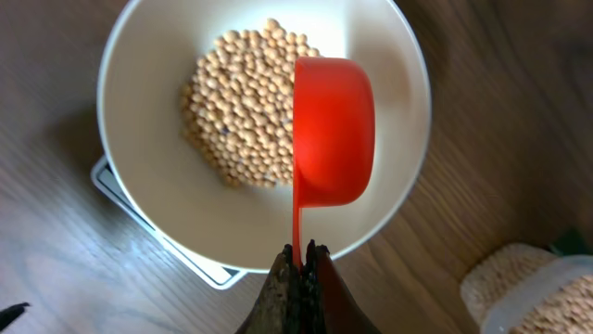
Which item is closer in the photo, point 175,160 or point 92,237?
point 175,160

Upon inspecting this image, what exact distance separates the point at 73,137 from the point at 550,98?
40.8 cm

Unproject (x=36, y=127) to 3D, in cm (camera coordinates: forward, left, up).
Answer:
(24.7, 21.3, 3.1)

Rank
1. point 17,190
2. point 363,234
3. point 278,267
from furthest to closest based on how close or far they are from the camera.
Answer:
point 17,190, point 363,234, point 278,267

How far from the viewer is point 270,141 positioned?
0.21 metres

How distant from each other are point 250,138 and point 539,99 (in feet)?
0.82

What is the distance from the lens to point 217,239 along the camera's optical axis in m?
0.18

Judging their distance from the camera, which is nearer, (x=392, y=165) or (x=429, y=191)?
(x=392, y=165)

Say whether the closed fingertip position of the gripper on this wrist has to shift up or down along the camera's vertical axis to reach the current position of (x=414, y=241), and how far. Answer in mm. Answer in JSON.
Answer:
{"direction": "down", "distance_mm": 37}

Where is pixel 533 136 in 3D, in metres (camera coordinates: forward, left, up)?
(0.264, -0.212, 0.025)

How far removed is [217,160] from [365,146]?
141mm

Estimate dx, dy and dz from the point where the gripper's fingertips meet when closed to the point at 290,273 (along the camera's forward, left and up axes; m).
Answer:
(-0.013, 0.001, 0.005)

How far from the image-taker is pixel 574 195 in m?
0.28

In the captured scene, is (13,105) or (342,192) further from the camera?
(13,105)

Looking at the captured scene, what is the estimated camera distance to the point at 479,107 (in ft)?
0.84

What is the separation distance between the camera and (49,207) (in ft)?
0.86

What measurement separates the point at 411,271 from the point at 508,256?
0.09 meters

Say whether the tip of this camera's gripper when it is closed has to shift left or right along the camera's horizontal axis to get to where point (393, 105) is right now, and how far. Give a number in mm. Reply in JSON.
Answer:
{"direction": "right", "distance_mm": 58}

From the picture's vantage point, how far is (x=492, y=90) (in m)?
0.25

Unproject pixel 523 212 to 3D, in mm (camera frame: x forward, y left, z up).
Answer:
(279, -215, -44)

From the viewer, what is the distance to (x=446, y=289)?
11.58 inches

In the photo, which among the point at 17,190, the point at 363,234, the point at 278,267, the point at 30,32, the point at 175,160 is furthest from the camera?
the point at 17,190

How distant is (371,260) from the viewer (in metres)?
0.28

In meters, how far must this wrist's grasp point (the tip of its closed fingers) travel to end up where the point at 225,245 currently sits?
0.09

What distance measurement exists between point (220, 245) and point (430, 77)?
0.691 feet

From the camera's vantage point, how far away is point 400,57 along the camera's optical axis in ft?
0.51

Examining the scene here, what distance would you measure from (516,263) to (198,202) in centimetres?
27.2
